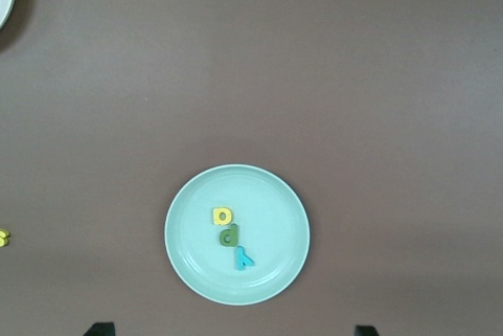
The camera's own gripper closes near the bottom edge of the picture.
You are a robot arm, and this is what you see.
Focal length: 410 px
- gripper tip distance to the blue plate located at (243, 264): 42cm.
